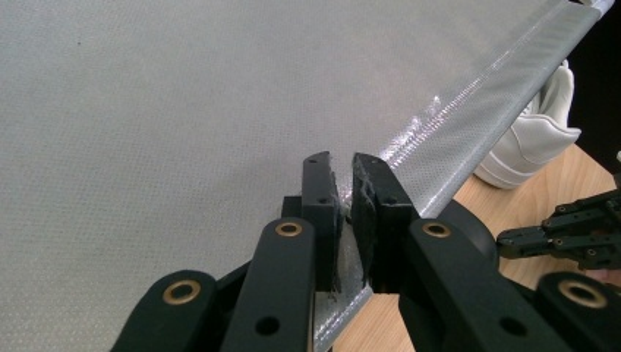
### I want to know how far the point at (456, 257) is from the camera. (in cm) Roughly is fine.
roughly 6 cm

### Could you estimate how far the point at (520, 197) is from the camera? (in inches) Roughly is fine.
roughly 16 in

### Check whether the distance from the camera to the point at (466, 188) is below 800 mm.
yes

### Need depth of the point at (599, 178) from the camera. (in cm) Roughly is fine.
roughly 45 cm

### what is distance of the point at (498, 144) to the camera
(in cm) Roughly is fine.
roughly 35 cm

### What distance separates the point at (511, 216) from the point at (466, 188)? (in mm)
roughly 64 mm

